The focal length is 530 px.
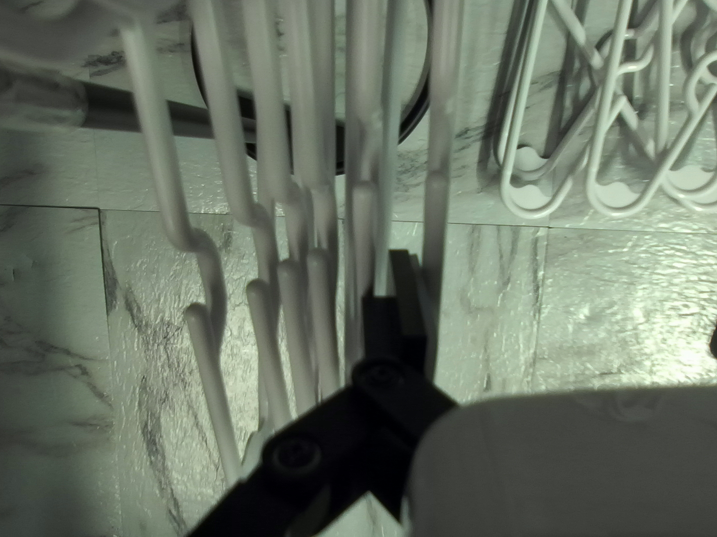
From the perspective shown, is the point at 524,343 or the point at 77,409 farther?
the point at 77,409

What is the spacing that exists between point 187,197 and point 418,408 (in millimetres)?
316

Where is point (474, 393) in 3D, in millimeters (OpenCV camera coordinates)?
(79, 85, 375)

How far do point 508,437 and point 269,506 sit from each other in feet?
0.135

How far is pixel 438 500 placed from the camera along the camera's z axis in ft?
0.232

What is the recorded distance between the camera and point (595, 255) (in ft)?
1.139

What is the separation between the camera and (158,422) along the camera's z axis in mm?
411

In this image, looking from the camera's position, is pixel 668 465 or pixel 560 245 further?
pixel 560 245

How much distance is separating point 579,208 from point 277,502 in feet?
0.999

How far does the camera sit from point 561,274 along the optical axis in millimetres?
352

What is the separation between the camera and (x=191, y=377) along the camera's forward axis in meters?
0.400

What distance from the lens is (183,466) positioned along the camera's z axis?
415 millimetres

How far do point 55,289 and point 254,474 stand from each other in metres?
0.368

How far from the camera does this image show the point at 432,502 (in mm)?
71

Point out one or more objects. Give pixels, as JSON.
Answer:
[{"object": "outer hanger", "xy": [436, 219]}]

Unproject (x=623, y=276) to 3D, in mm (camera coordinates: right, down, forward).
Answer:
(166, 5, 347)

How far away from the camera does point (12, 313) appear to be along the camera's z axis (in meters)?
0.408

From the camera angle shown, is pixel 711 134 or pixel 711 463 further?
pixel 711 134
